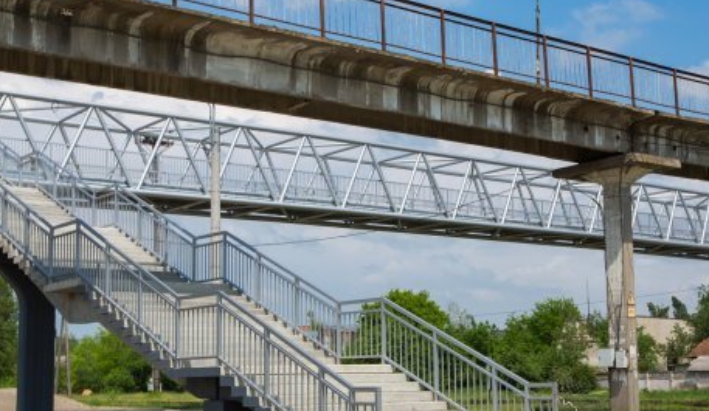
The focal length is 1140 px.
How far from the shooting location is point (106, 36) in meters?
20.1

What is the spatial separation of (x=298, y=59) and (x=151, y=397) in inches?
1571

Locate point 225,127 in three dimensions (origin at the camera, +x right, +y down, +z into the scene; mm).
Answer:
(-4821, -2911, 42869)

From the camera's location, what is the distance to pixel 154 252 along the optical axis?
23.7 metres

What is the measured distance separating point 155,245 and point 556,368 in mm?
53517

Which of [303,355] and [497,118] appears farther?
[497,118]

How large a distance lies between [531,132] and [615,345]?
6.48 metres

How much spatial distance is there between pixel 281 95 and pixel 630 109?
423 inches

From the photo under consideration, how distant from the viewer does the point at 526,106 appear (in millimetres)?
27829

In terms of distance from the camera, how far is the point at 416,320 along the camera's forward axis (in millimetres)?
19168

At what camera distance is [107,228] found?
82.9ft

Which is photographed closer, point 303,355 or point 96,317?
point 303,355

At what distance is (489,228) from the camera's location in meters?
47.5

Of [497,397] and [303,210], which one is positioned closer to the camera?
[497,397]

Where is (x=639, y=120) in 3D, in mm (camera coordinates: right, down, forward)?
(7664, -2289, 30349)

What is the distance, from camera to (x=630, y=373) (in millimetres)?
29990

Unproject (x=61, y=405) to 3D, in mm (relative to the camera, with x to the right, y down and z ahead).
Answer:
(-11942, 8151, 47115)

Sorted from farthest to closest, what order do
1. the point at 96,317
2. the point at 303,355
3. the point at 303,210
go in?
the point at 303,210 → the point at 96,317 → the point at 303,355

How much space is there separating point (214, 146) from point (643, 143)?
12420 millimetres

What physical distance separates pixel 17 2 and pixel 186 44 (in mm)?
3342

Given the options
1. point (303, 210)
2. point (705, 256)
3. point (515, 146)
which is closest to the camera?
point (515, 146)

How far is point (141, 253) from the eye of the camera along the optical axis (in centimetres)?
2382

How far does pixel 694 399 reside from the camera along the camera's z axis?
51009 millimetres
